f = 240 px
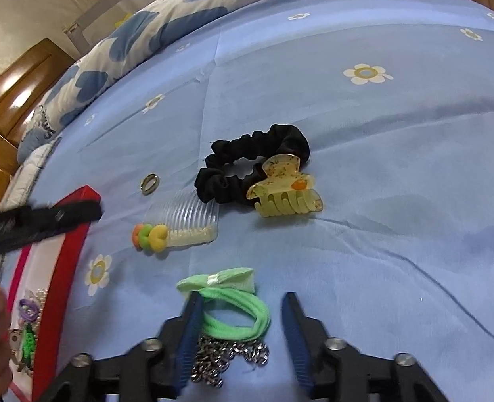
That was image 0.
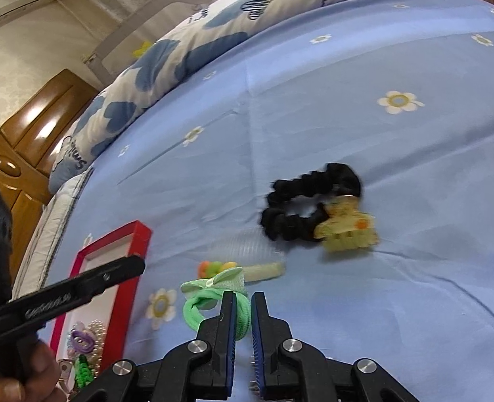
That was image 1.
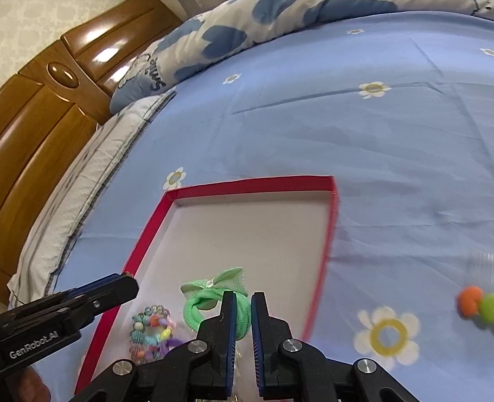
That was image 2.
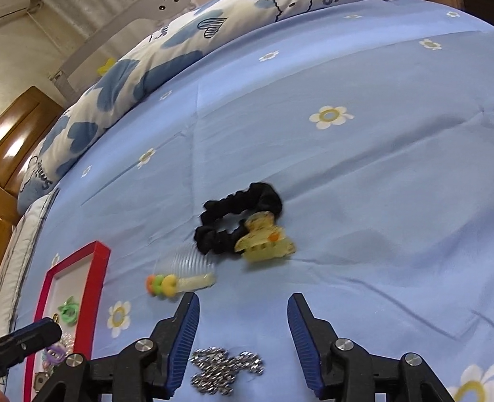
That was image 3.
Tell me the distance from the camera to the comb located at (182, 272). 225 mm
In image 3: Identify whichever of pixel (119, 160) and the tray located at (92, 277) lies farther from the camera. pixel (119, 160)
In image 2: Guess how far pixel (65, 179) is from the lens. 651 mm
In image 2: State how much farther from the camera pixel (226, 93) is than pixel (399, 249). 334 mm
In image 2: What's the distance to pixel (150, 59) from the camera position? 748 mm
